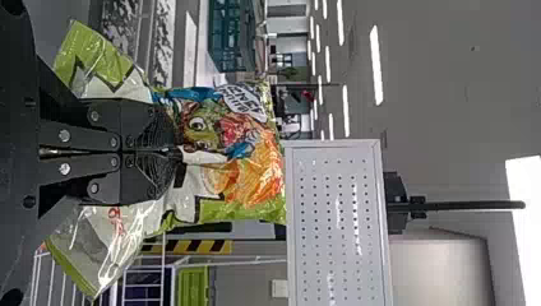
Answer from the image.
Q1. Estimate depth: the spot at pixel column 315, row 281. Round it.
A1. Maybe 53 centimetres.

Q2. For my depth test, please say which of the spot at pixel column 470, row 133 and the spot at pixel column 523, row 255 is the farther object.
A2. The spot at pixel column 470, row 133, I'd say.

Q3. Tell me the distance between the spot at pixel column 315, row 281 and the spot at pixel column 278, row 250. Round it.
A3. Close to 171 centimetres.

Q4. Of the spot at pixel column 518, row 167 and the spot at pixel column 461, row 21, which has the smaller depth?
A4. Pretty sure it's the spot at pixel column 518, row 167.

